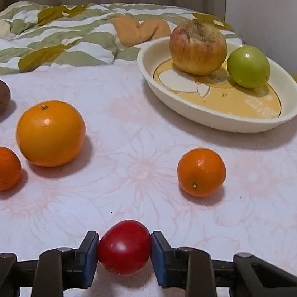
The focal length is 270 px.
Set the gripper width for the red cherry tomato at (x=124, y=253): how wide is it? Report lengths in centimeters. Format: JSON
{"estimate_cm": 3.0}
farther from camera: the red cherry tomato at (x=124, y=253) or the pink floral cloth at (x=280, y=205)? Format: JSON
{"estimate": "pink floral cloth"}
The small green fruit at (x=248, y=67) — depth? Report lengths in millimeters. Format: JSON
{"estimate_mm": 272}
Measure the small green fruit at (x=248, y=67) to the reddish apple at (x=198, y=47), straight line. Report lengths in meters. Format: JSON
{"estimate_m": 0.065}
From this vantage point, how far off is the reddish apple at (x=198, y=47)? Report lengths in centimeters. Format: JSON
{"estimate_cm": 26.9}
